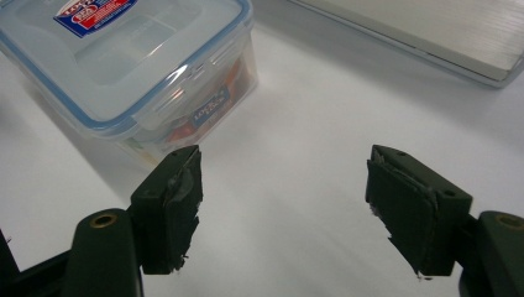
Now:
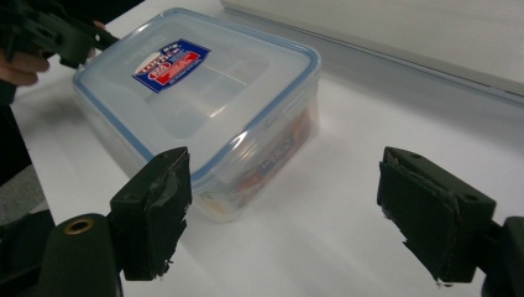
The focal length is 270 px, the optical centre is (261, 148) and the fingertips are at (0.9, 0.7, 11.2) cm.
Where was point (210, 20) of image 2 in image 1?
out of view
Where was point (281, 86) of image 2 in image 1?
[210, 33]
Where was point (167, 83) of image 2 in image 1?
[92, 27]
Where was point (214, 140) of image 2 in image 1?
[138, 86]
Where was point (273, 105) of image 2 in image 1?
[201, 52]
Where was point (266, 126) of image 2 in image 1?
[191, 74]
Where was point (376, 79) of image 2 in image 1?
[317, 37]
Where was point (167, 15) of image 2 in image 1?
out of view
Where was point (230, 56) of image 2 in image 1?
[161, 2]
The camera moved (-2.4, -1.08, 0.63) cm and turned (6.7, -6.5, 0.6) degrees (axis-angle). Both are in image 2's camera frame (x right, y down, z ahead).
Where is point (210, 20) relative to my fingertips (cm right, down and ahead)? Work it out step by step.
In image 1: out of view, so can't triangulate
Depth by eye ≈ 22.2 cm
Right of the camera = (x − centre x) × depth ÷ focal length = (210 − 261) × 22.2 ÷ 270 = -4.2 cm
Down from the camera = (y − centre y) × depth ÷ focal length = (20 − 148) × 22.2 ÷ 270 = -10.5 cm
From the fingertips = (right, down, depth) − fingertips = (-4.2, -10.5, 22.2) − (0.9, 0.7, 11.2) = (-5.1, -11.2, 11.0) cm
Between the fingers? no
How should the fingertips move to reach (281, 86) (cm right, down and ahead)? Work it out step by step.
In image 1: (210, 33)
Lens distortion: small
Corrected for the turn = (210, 33) rotated by (-6.7, 6.5, -0.6) degrees = (242, 70)
Parallax in x = 242 − 281 = -39 px
Pixels from centre = 242 − 261 = -19 px
Depth = (focal length × move right − pixels from centre × move ahead) ÷ parallax = (270 × (-2.4) − (-19) × 0.63) ÷ (-39) = (-648 − (-11.97)) ÷ (-39) = -636.03 ÷ (-39) = 16.3 cm
Right of the camera = (x − centre x) × depth ÷ focal length = (281 − 261) × 16.3 ÷ 270 = 1.2 cm
Down from the camera = (y − centre y) × depth ÷ focal length = (86 − 148) × 16.3 ÷ 270 = -3.7 cm
From the fingertips = (right, down, depth) − fingertips = (1.2, -3.7, 16.3) − (0.9, 0.7, 11.2) = (0.3, -4.4, 5.1) cm
Between the fingers? no
